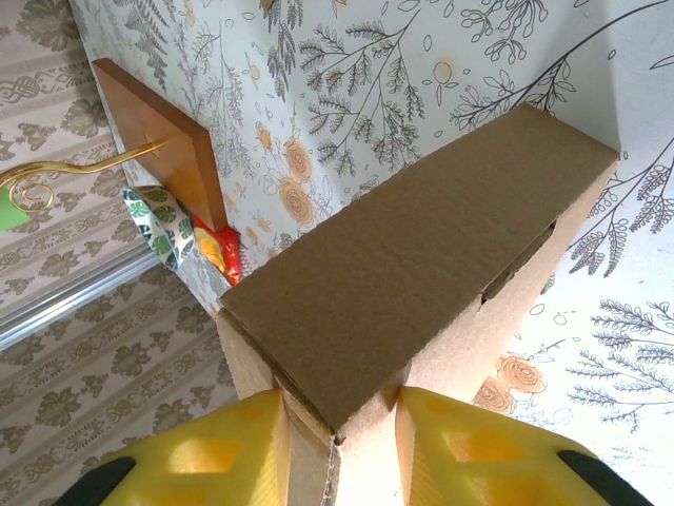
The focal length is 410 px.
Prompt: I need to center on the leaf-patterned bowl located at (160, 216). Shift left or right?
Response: Left

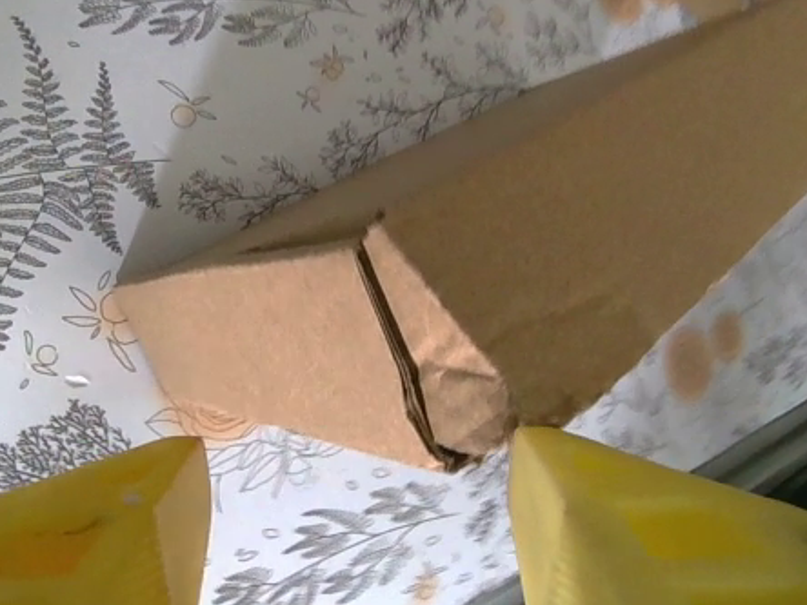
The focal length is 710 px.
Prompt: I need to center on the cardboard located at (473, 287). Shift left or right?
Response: Right

